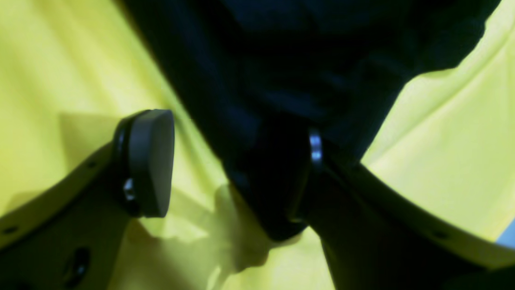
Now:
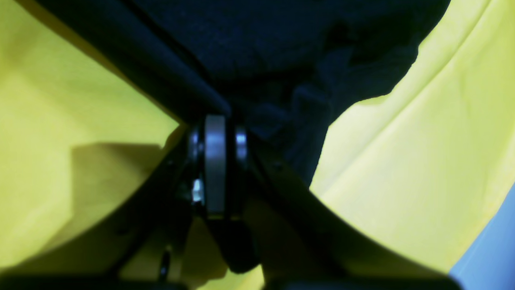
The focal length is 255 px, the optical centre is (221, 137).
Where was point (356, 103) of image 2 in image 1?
[420, 75]
